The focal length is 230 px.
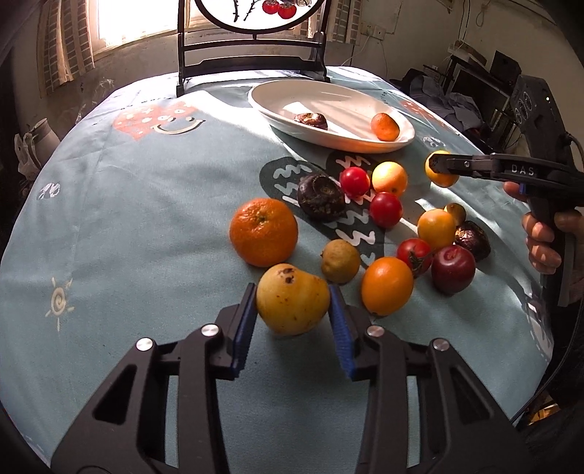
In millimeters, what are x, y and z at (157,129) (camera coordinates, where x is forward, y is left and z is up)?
(253, 191, 145)

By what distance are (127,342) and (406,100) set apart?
684 millimetres

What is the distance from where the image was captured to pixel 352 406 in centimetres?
9.9

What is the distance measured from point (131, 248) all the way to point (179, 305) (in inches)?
2.62

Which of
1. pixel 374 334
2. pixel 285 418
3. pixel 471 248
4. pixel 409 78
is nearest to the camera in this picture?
pixel 374 334

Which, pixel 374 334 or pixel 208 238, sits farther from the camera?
pixel 208 238

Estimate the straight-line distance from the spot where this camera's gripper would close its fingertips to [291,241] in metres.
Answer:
0.03

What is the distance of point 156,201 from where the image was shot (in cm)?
17.7

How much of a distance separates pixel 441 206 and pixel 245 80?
47.0cm

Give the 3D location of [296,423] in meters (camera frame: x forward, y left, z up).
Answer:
(0.091, -0.003, -0.107)

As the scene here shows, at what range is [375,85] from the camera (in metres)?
0.52

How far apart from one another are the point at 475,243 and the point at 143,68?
1.28m

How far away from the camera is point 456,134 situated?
40.3 centimetres

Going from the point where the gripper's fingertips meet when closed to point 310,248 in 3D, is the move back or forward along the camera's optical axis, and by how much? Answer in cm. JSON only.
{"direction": "forward", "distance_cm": 3.7}

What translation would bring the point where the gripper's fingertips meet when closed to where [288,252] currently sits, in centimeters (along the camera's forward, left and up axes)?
(1.3, 0.2, 2.1)

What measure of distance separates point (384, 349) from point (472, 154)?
1.653 feet

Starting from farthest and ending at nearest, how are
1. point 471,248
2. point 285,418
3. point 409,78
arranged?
point 409,78, point 471,248, point 285,418

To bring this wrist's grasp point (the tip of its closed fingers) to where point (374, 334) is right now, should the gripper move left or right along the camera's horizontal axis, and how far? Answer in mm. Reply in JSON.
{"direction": "right", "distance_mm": 31}

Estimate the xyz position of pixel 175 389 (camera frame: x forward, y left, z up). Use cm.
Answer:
(9.2, 6.7, -9.1)

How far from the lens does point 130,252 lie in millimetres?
143

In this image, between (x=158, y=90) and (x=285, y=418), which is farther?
(x=158, y=90)

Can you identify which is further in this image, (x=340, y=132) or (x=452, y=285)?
(x=340, y=132)

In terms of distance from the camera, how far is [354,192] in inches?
7.96

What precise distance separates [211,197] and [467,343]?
255 millimetres

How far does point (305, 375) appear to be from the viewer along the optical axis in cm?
11.0

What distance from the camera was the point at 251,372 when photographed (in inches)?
4.27

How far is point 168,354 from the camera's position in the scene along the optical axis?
6.5 centimetres
